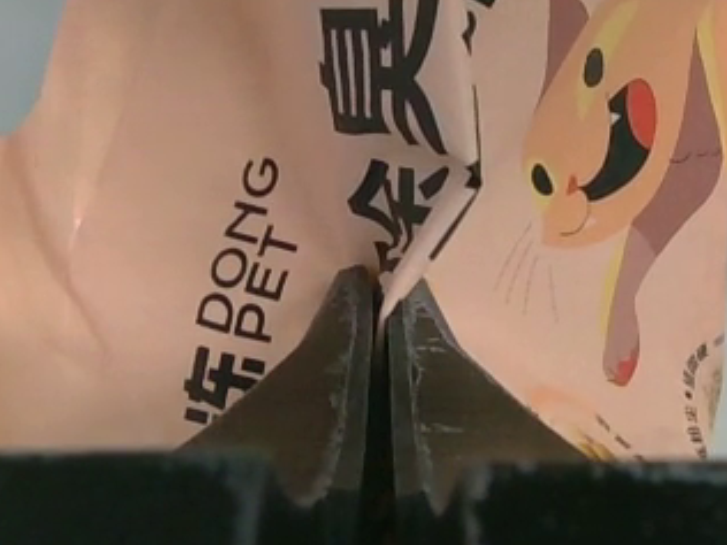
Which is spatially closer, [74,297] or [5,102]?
[74,297]

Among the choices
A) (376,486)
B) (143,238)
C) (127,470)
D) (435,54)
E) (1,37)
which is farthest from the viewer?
(1,37)

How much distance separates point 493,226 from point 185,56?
67 mm

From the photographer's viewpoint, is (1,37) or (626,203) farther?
(1,37)

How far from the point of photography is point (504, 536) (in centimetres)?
3.4

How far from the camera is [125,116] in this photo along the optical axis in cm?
17.0

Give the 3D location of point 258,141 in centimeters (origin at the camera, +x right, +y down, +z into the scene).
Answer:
(-1.9, -2.4, 16.3)

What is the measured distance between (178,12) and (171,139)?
2.4 cm

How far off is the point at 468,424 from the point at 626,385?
12.3 centimetres

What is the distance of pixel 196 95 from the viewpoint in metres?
0.17

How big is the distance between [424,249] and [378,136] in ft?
0.06

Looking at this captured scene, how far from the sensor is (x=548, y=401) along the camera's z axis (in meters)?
0.18

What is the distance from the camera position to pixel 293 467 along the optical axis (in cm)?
7.6

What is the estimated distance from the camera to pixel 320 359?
10.7cm

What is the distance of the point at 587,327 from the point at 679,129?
55mm

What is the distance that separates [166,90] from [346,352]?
82mm

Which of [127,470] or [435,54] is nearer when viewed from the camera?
[127,470]

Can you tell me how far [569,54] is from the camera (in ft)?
0.55

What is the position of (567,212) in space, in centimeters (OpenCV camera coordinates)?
(4.3, -1.3, 18.8)

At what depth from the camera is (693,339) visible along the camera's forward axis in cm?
21.7

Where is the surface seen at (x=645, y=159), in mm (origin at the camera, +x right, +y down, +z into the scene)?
(64, -26, 201)

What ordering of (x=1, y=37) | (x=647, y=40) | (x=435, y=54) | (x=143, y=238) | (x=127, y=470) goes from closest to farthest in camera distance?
(x=127, y=470), (x=435, y=54), (x=143, y=238), (x=647, y=40), (x=1, y=37)

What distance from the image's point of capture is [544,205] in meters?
0.18
